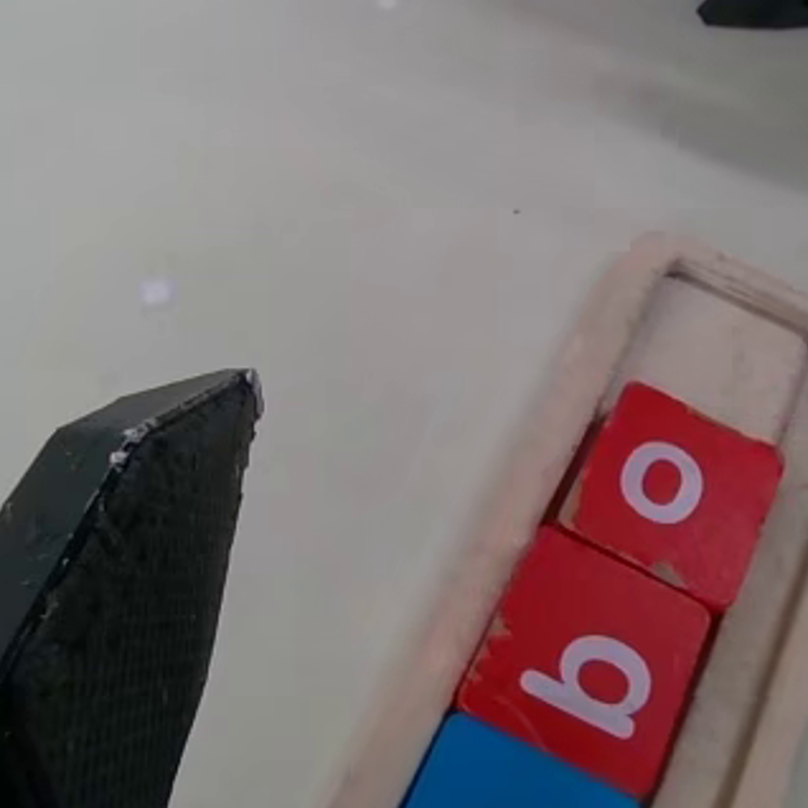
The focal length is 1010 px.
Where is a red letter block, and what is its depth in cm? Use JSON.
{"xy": [583, 666], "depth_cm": 14.7}
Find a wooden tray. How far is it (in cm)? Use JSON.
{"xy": [781, 367], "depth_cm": 18.5}
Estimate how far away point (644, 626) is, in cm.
15.2
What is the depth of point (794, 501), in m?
0.171
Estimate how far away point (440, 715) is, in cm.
14.4
